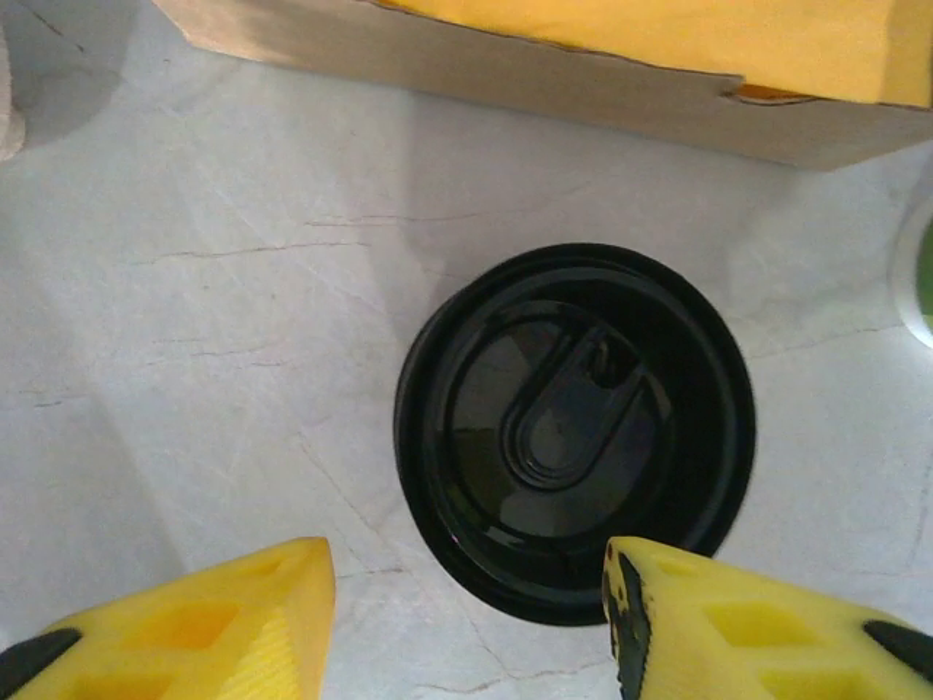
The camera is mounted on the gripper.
> Figure out whether the black lid at column 576, row 430 lies left or right of the hand.
Right.
> Along the direction of approach, how far does the black lid at column 576, row 430 lie ahead of the tips?
7.0 centimetres.
